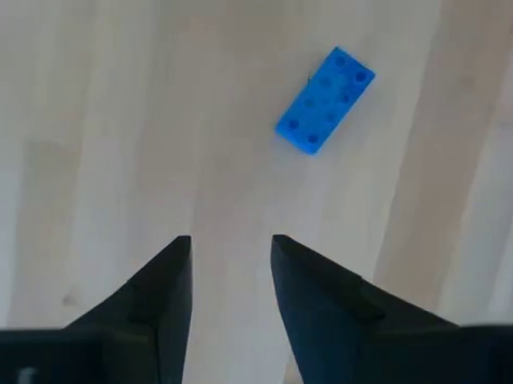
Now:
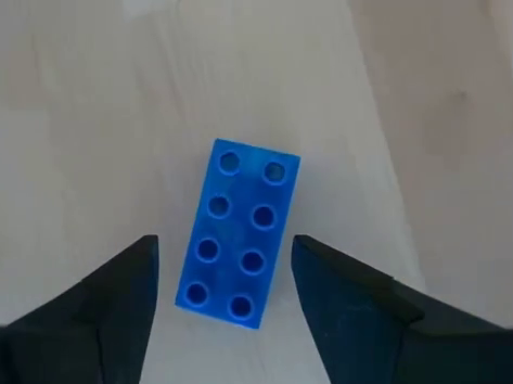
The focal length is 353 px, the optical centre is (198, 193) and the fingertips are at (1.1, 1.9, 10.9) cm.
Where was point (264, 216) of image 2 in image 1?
[343, 98]
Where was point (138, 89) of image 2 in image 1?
out of view
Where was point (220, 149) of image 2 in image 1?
[337, 53]
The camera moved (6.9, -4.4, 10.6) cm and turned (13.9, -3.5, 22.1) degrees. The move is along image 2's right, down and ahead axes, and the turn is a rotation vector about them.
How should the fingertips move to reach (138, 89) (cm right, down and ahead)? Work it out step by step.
Same point in image 1: out of view, so can't triangulate
Depth ≈ 15.8 cm
Right of the camera = (x - centre x) × depth / focal length = (138 - 198) × 15.8 / 353 = -2.7 cm
Down from the camera = (y - centre y) × depth / focal length = (89 - 193) × 15.8 / 353 = -4.7 cm
From the fingertips = (right, down, depth) - fingertips = (-2.7, -4.7, 15.8) - (1.1, 1.9, 10.9) = (-3.8, -6.6, 4.9) cm
If I closed now, would that point be between the fingertips? no
